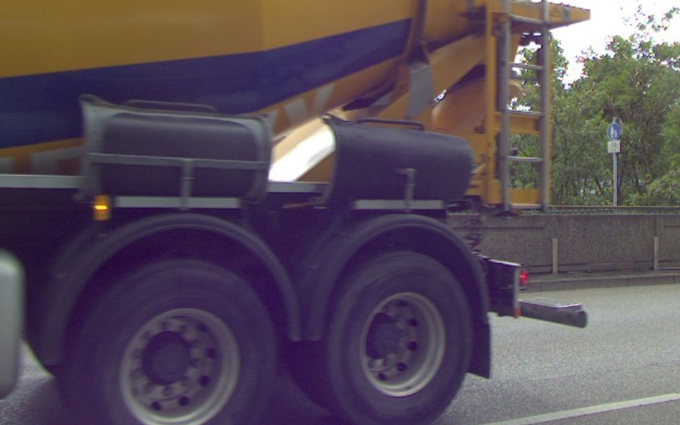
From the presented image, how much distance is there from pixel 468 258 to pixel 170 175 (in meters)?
1.91

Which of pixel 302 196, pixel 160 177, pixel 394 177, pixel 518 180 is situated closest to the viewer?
pixel 160 177

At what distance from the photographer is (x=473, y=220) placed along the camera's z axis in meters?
4.75

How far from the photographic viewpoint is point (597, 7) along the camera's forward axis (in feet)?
17.4

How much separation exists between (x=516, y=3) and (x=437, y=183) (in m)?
1.76

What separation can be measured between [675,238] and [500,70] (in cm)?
853

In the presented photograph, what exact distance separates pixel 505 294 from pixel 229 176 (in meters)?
1.98

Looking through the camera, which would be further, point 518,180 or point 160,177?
point 518,180

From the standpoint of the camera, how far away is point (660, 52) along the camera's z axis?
28.9 meters

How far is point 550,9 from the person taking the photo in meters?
5.23

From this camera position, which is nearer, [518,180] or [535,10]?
[518,180]

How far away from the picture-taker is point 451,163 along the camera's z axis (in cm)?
475

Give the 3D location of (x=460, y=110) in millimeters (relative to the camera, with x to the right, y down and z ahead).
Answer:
(881, -711, 5336)

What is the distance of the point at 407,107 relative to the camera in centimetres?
565

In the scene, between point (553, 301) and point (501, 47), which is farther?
point (501, 47)

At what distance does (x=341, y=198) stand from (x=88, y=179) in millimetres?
1389

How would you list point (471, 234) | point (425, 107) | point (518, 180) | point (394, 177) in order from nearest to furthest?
point (394, 177), point (518, 180), point (471, 234), point (425, 107)

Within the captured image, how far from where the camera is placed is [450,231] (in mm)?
4727

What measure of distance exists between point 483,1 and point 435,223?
1639 millimetres

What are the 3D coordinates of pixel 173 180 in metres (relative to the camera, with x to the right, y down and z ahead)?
(-0.87, -0.16, 3.98)

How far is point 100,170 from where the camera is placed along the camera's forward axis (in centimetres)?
380

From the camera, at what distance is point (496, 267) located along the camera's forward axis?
4.75 metres

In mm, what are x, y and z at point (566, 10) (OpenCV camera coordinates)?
(1612, -1372, 5175)
